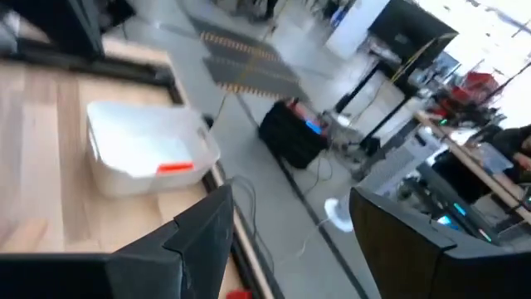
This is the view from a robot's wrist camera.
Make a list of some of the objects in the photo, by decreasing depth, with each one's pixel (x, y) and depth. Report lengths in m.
1. black floor mat: [240, 62]; 3.305 m
2. red object: [475, 87]; 3.195 m
3. black monitor: [403, 26]; 2.619 m
4. red object: [294, 106]; 2.460 m
5. black bag: [287, 135]; 2.409 m
6. wooden desk: [500, 184]; 2.214 m
7. white plastic bin: [133, 149]; 0.502 m
8. red object: [170, 168]; 0.482 m
9. wooden desk: [50, 201]; 0.371 m

